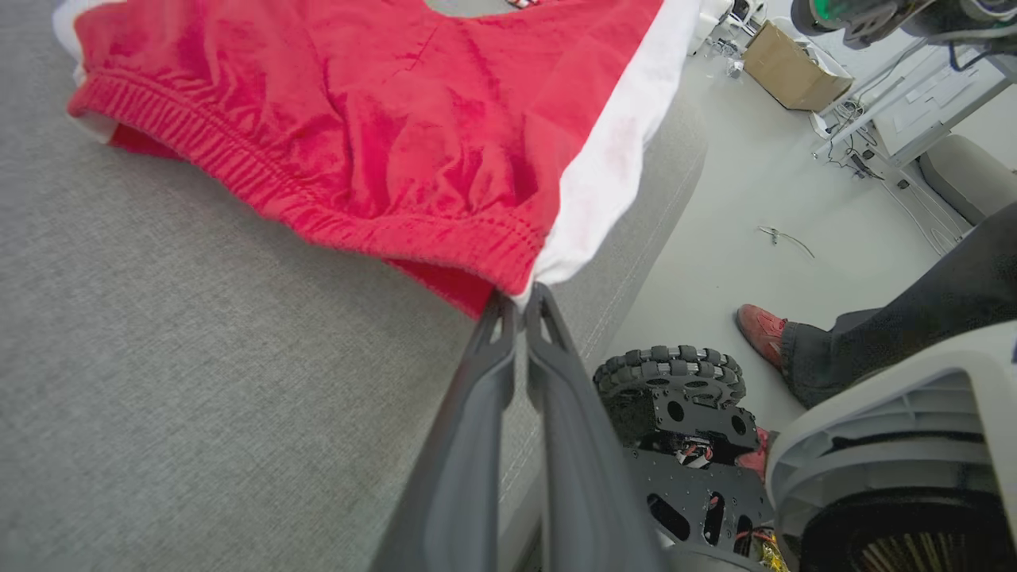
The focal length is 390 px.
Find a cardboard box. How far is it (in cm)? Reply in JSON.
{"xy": [803, 86], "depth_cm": 182.5}
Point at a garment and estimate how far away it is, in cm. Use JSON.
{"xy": [418, 132], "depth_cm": 17.4}
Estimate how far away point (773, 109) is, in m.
1.813
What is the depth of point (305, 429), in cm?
14.3
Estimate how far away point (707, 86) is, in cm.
164.2
